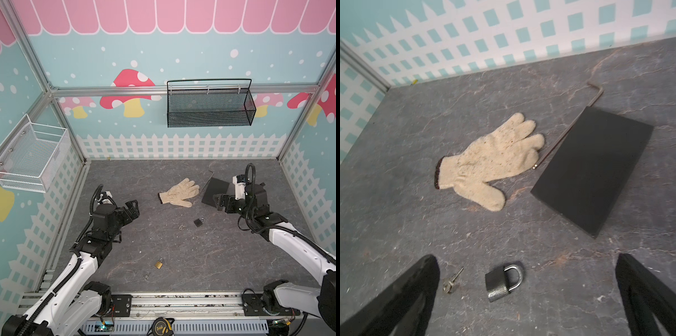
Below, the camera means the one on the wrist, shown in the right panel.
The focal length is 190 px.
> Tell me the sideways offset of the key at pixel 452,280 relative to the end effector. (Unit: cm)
10.9 cm left
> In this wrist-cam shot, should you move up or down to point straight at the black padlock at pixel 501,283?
Down
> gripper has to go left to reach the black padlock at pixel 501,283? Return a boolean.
True
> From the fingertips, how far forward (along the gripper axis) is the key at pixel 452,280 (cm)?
About 11.3 cm
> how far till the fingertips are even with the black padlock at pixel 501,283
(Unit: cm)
About 8.9 cm
